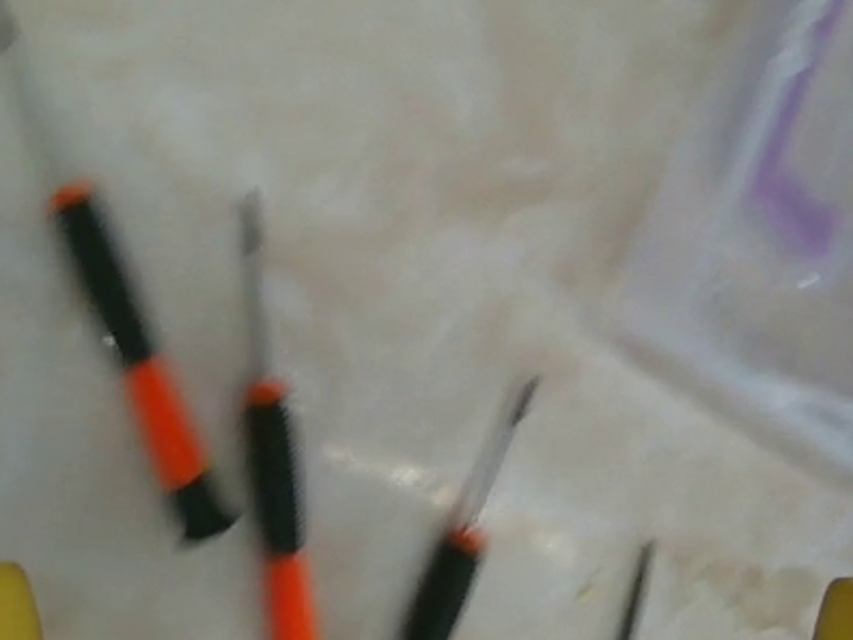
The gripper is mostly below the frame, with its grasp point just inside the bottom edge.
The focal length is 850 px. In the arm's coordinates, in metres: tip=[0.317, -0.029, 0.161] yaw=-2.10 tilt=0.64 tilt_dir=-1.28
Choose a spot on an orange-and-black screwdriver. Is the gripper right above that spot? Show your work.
Orange-and-black screwdriver: at (179, 449)
Going straight down, the gripper lands at: (188, 437)
Offset right in the image ≈ -0.002 m
Offset up in the image ≈ -0.003 m
Image right, in the arm's axes = (cos(yaw), sin(yaw)) = (cos(-2.10), sin(-2.10)) = (-0.505, -0.863)
Image up, in the arm's axes = (-sin(yaw), cos(yaw)) = (0.863, -0.505)
Move = offset right × image right + offset up × image up = -0.002 × (-0.505, -0.863) + (-0.003) × (0.863, -0.505) = (-0.002, 0.003) m
New position = tip + move = (0.317, -0.029) + (-0.002, 0.003) = (0.315, -0.026) m
Distance to move = √((-0.002)² + 0.003²) = 0.004 m
Lined up (within 0.02 m)? 0.004 < 0.02, so yes
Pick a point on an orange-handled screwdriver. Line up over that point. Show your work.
Orange-handled screwdriver: at (274, 475)
Going straight down, the gripper lands at: (188, 437)
Offset right in the image ≈ 0.023 m
Offset up in the image ≈ -0.012 m
Image right, in the arm's axes = (cos(yaw), sin(yaw)) = (cos(-2.10), sin(-2.10)) = (-0.505, -0.863)
Image up, in the arm's axes = (-sin(yaw), cos(yaw)) = (0.863, -0.505)
Move = offset right × image right + offset up × image up = 0.023 × (-0.505, -0.863) + (-0.012) × (0.863, -0.505) = (-0.022, -0.014) m
New position = tip + move = (0.317, -0.029) + (-0.022, -0.014) = (0.295, -0.043) m
Distance to move = √((-0.022)² + (-0.014)²) = 0.026 m
Lined up before moving (within 0.02 m)? 0.026 ≥ 0.02, so no
